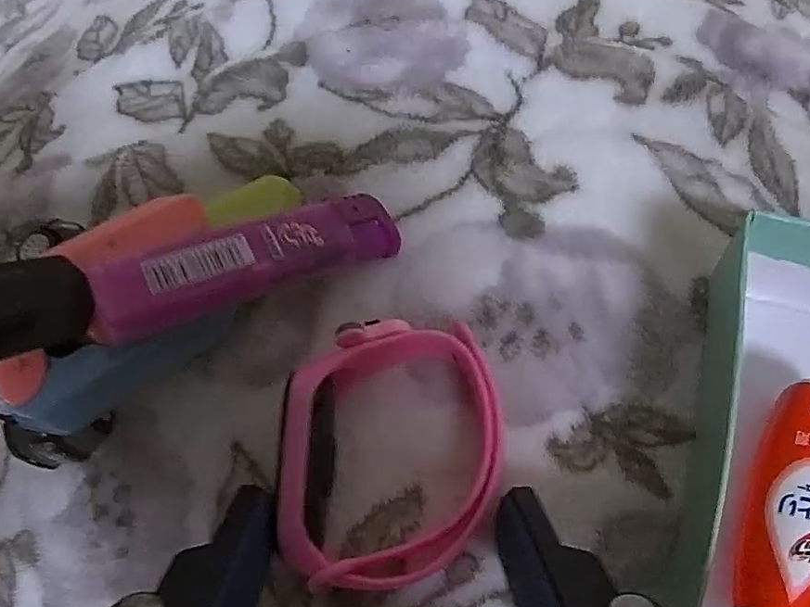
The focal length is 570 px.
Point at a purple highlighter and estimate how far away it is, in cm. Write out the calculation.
Position in the image: (222, 267)
Edges: (229, 227), (250, 298)
Size in the image = √((250 - 229)² + (298 - 227)²) = 74 px
Real size ≈ 1.8 cm
Distance = focal length · real size / size in the image = 570 · 1.8 / 74 = 13.9 cm
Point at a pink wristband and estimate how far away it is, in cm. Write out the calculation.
Position in the image: (371, 346)
Edges: (390, 320), (390, 588)
Size in the image = 588 - 320 = 268 px
Real size ≈ 6.3 cm
Distance = focal length · real size / size in the image = 570 · 6.3 / 268 = 13.4 cm
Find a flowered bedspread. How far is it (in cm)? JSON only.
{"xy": [567, 79], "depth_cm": 17.0}
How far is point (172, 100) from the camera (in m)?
0.202
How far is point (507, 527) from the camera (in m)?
0.112
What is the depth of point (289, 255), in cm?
13.9
